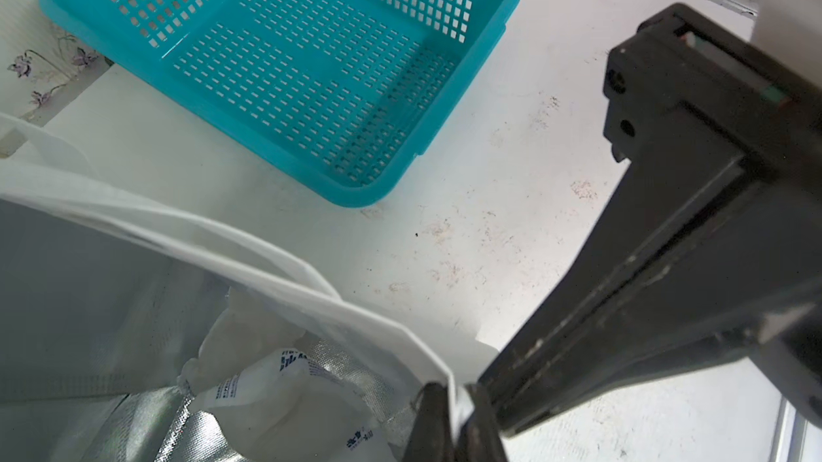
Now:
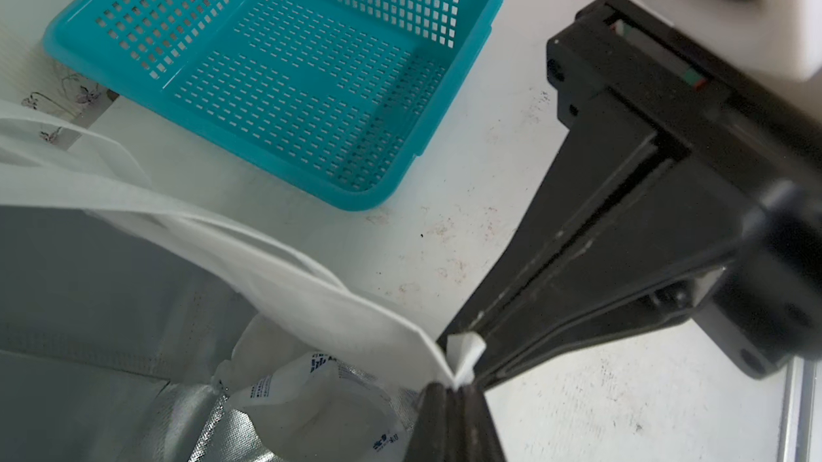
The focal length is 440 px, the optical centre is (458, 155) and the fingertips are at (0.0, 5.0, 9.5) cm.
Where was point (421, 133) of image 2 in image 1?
[426, 129]
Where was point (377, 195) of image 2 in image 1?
[375, 191]
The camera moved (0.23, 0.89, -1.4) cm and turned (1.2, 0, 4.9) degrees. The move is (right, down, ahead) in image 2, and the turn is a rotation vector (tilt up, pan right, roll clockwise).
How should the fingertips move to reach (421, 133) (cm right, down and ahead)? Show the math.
Match in image 1: (426, 129)
Lens distortion: small
Without the rotation = (426, 129) rotated by (-1.2, 0, -4.9) degrees = (424, 141)
Shift in y = 141 − 133 = 8 px, too small to triangulate
Depth by eye ≈ 34.5 cm
Right of the camera = (x − centre x) × depth ÷ focal length = (421 − 458) × 34.5 ÷ 440 = -2.9 cm
Down from the camera = (y − centre y) × depth ÷ focal length = (133 − 155) × 34.5 ÷ 440 = -1.7 cm
From the fingertips = (right, down, depth) − fingertips = (-2.9, -1.7, 34.5) − (0.0, 5.0, 9.5) = (-2.9, -6.7, 25.0) cm
Would the fingertips close on that exact spot? no
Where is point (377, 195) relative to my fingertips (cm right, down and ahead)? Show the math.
Match in image 1: (375, 191)
Lens distortion: small, but non-square pixels can throw off triangulation
Depth by eye ≈ 32.0 cm
Right of the camera ≈ -5.9 cm
Down from the camera ≈ 2.7 cm
From the fingertips = (right, down, depth) − fingertips = (-5.9, 2.7, 32.0) − (0.0, 5.0, 9.5) = (-5.9, -2.3, 22.5) cm
Would the fingertips close on that exact spot? no
